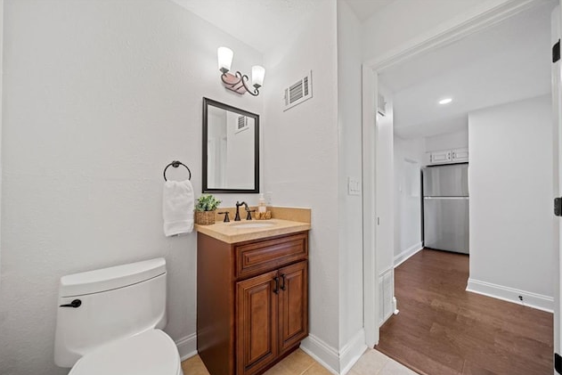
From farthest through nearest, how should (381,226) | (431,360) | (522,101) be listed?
1. (522,101)
2. (381,226)
3. (431,360)

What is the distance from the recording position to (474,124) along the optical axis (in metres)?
2.73

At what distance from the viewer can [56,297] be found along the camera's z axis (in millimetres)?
1077

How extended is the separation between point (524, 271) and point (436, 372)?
2.01 metres

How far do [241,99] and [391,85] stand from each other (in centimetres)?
159

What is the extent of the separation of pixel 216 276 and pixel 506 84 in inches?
127

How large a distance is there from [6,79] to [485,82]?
360cm

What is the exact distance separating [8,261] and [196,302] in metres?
1.01

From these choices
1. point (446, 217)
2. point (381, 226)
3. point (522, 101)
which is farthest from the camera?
point (446, 217)

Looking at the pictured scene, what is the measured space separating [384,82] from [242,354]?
101 inches

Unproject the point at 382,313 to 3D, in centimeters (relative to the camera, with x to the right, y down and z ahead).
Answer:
(93, 116, 188)

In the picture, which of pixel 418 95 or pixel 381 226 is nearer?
pixel 381 226

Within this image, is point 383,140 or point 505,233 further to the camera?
point 505,233

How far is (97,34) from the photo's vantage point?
1205mm

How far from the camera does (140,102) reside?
133 centimetres

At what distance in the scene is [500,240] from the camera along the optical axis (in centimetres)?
251

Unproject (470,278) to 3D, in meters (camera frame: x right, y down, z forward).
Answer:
(2.43, 1.16, 2.64)

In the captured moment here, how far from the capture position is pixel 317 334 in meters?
1.46

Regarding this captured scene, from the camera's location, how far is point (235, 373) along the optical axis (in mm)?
1114

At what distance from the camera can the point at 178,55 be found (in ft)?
4.92

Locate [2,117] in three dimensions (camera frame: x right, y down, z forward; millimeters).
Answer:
(-1302, -329, 948)

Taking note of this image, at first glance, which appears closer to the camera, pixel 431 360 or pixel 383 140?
pixel 431 360

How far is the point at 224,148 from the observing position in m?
1.74
